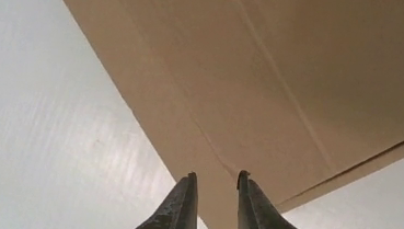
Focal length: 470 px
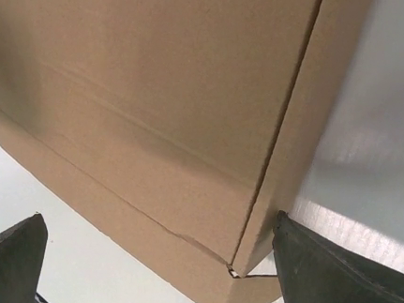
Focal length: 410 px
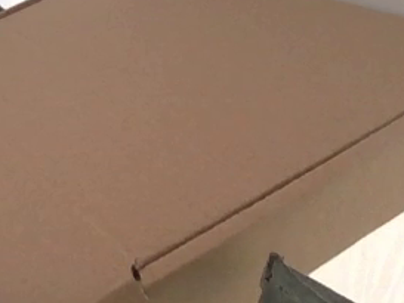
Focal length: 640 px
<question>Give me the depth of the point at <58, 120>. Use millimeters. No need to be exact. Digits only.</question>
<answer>202</answer>
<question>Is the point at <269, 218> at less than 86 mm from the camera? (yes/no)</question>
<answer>no</answer>
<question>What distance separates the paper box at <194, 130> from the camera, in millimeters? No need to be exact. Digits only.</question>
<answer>187</answer>
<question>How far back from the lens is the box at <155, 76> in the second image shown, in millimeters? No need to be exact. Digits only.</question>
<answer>145</answer>
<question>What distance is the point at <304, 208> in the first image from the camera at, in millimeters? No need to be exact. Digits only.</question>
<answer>232</answer>
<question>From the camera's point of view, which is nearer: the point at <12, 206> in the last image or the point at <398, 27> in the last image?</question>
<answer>point at <12, 206> in the last image</answer>
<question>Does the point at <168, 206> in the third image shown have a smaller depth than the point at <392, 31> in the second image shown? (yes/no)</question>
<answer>no</answer>
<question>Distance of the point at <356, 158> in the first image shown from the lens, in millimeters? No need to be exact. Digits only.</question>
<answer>188</answer>
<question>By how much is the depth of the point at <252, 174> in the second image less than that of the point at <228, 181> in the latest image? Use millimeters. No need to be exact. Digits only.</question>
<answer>34</answer>
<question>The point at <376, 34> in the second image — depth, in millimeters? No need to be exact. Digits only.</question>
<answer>133</answer>
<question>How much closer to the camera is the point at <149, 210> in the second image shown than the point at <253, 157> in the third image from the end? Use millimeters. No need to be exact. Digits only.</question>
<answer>34</answer>
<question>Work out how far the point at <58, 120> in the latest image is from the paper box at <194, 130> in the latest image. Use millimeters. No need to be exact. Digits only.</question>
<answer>46</answer>
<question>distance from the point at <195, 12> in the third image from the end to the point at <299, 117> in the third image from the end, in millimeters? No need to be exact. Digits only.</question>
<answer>60</answer>
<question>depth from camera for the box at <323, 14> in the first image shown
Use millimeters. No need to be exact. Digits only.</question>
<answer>180</answer>
